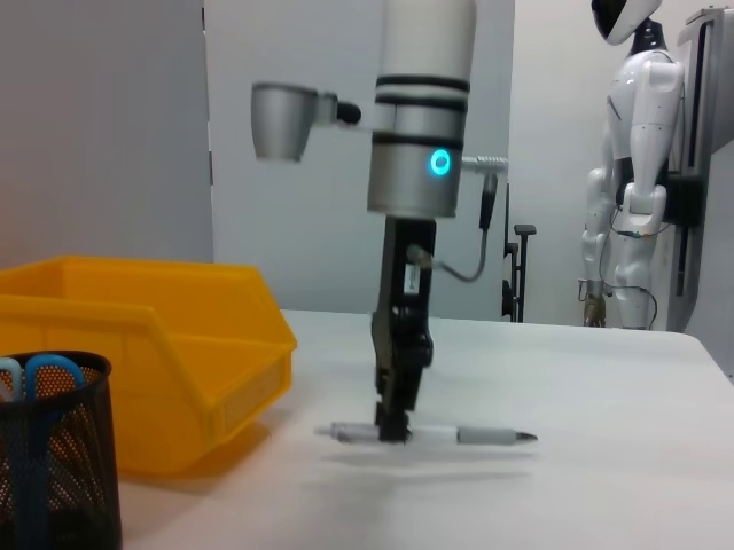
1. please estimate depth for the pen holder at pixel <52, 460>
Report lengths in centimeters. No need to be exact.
34 cm
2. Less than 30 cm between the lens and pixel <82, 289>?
no
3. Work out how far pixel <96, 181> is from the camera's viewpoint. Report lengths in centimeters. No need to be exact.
69 cm
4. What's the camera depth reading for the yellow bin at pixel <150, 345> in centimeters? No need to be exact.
43 cm
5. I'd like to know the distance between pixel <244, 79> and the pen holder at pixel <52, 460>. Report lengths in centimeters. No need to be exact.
67 cm
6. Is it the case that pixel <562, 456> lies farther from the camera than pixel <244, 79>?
no
